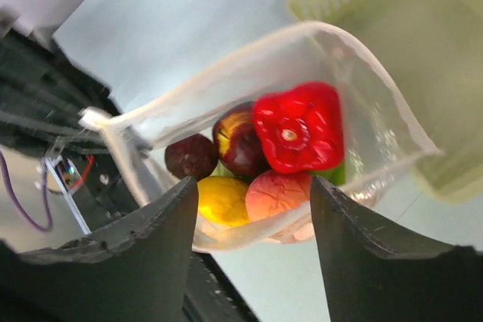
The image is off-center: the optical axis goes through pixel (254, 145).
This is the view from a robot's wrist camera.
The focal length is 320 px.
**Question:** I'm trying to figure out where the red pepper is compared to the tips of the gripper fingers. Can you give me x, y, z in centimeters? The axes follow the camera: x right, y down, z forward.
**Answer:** [3.2, -4.0, 8.5]

